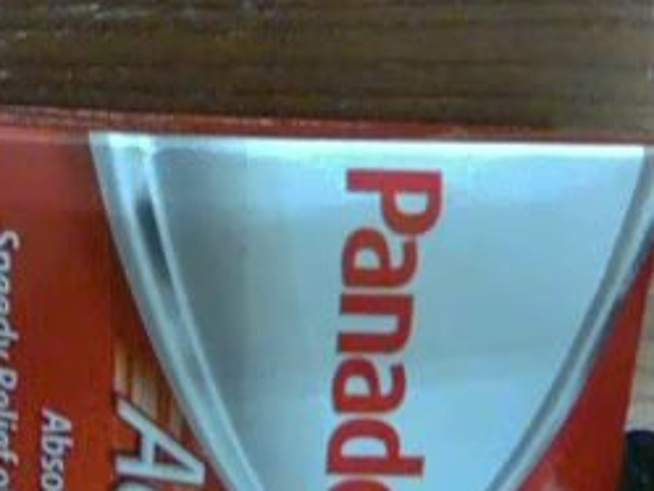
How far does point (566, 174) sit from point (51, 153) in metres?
0.045

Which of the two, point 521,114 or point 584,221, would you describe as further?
point 521,114

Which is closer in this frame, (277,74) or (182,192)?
(182,192)

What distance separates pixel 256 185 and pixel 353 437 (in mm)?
25

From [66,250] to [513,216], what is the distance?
0.039 meters

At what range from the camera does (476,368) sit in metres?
0.081

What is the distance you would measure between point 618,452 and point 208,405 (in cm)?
4.0

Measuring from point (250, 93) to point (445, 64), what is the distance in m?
0.024

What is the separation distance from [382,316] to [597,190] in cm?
2.2

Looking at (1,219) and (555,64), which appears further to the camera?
(555,64)

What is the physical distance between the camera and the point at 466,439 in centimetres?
8.3

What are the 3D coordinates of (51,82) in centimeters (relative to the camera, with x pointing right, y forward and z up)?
(-3.4, 9.9, 2.0)

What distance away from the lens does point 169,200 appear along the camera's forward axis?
7.2 cm

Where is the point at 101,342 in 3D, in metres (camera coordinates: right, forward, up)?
(-0.020, 0.074, -0.009)

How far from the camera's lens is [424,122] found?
10.8 centimetres

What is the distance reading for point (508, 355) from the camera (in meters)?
0.082

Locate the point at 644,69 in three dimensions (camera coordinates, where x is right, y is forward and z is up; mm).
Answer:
(38, 112, 22)

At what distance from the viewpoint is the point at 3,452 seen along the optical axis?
2.94 inches

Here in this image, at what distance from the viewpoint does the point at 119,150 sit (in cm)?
7.1

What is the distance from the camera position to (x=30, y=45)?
9.8cm

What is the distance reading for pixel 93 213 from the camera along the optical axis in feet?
0.234
